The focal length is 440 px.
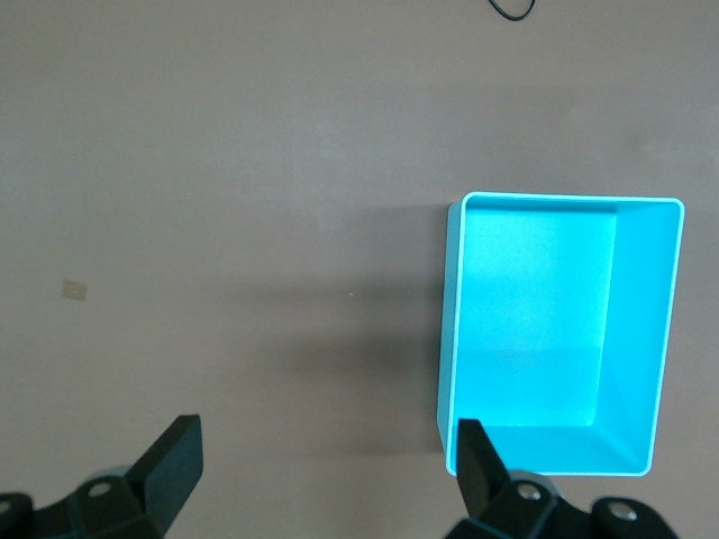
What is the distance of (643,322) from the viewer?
0.509 m

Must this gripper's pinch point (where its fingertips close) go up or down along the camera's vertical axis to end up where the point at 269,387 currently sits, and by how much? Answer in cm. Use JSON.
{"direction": "down", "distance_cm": 9.6}

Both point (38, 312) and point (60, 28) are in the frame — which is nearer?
point (60, 28)

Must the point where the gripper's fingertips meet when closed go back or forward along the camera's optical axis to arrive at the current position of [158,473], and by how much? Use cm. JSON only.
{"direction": "back", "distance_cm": 4.6}

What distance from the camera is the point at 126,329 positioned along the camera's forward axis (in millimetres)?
562

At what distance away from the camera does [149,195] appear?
21.30 inches

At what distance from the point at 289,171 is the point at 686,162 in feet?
1.673

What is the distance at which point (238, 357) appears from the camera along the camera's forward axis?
0.572 meters

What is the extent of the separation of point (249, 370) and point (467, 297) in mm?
303

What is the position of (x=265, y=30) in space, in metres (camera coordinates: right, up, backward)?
(-0.116, 0.290, -0.520)

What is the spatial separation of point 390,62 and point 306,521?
0.623m

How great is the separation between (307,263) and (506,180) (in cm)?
27.5

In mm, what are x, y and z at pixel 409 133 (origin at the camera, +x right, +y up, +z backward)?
(59, 172, -541)

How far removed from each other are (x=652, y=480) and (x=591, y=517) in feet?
2.194

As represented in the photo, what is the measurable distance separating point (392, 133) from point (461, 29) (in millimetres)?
149

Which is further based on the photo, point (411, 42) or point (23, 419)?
point (23, 419)

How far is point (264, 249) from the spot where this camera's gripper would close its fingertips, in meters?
0.416

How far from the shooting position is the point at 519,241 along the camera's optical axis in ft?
1.840

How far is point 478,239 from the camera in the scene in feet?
1.834

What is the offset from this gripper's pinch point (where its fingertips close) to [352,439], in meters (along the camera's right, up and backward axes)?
(-0.003, -0.170, -0.428)

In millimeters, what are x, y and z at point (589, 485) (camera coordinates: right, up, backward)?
(321, -304, -610)

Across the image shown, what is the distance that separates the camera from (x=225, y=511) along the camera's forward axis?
60.0cm

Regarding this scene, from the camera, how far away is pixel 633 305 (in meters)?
0.527

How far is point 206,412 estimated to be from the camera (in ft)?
1.904
